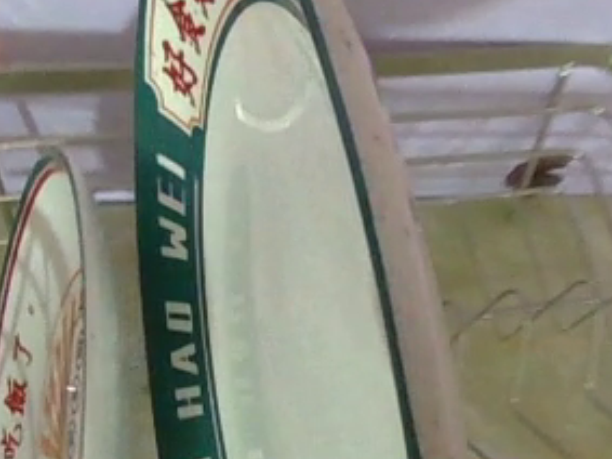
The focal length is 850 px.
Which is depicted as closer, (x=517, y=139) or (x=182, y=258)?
(x=182, y=258)

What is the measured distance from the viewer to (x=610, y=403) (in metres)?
0.387

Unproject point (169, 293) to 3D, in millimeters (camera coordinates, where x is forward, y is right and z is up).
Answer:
(224, -34, -16)

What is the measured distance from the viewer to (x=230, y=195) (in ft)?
0.640

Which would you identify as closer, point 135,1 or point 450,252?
point 135,1

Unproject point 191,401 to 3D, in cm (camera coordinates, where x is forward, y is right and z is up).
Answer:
(22.0, -2.8, -4.3)

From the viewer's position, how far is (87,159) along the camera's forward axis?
387 mm

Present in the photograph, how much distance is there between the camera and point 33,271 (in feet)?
1.031

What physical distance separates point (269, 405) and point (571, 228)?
0.929 feet

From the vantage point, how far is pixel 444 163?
1.351 feet

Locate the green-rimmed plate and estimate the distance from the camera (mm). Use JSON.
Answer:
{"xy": [282, 267], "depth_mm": 181}

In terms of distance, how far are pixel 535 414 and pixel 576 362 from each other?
0.116ft

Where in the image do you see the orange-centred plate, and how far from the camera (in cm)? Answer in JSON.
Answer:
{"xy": [44, 416], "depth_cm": 31.3}

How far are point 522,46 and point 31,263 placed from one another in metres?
0.209

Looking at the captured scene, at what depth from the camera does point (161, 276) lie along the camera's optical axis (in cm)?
22.5

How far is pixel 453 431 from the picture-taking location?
68mm

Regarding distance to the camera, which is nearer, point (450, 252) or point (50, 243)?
point (50, 243)

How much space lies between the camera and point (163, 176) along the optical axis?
0.216 m

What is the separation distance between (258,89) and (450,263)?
0.878 ft
